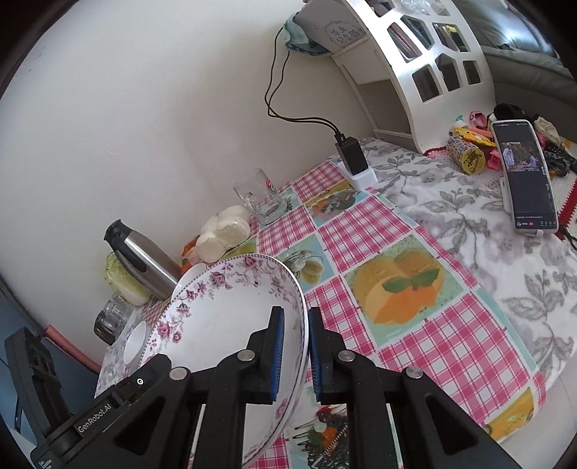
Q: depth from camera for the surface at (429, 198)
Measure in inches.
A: Around 11.4 inches.
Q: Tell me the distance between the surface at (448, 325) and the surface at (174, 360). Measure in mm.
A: My estimate is 266 millimeters.
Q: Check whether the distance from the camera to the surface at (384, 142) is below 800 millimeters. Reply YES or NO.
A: YES
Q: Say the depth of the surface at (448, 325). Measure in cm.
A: Its depth is about 16.9 centimeters.
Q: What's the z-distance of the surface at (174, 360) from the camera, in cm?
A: 17.0 centimeters from the camera.
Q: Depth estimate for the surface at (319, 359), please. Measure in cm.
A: Approximately 7.8 centimeters.
